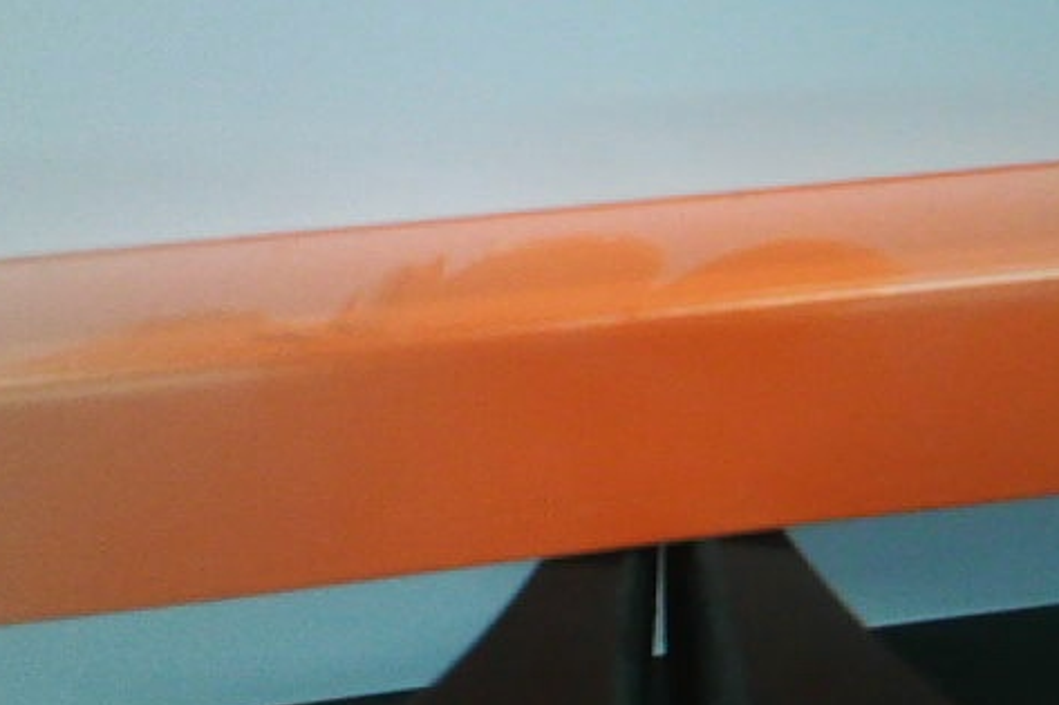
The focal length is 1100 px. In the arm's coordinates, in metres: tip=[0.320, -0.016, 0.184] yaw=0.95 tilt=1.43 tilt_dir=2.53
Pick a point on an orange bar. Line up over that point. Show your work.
Orange bar: at (242, 417)
Spot straight below the gripper: (662, 509)
Offset right in the picture ≈ -0.031 m
Offset up in the picture ≈ -0.022 m, ignoring height (the point only appears above the landing spot because of the viewpoint)
Picture right, in the arm's axes = (cos(yaw), sin(yaw)) = (cos(0.95), sin(0.95)) = (0.582, 0.813)
Picture up, in the arm's axes = (-sin(yaw), cos(yaw)) = (-0.813, 0.582)
Move = offset right · picture right + offset up · picture up = -0.031 · (0.582, 0.813) + (-0.022) · (-0.813, 0.582) = (0.000, -0.038) m
Target = tip + move = (0.320, -0.016) + (0.000, -0.038) = (0.320, -0.054) m
Distance to move = √(0.000² + (-0.038)²) = 0.038 m
Lined up to begin with (within 0.02 m)? 0.038 ≥ 0.02, so no
